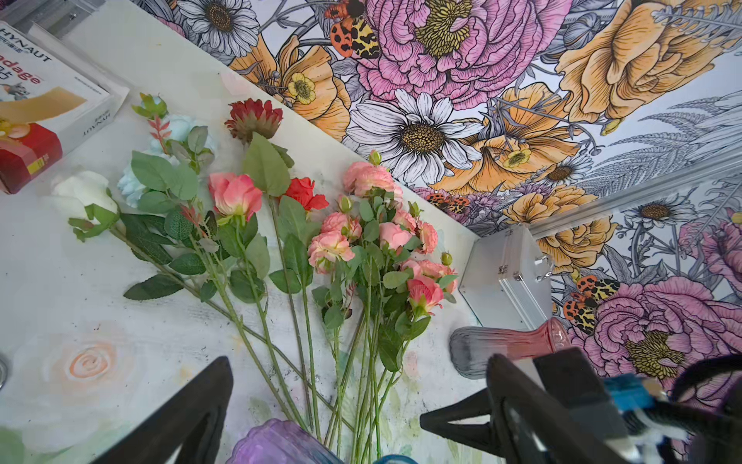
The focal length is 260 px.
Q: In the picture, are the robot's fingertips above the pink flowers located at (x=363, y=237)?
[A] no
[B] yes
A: A
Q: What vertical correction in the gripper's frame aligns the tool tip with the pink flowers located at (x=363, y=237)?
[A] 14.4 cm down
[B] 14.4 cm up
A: A
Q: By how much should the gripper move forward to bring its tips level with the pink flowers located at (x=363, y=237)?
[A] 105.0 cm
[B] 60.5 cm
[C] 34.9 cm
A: C
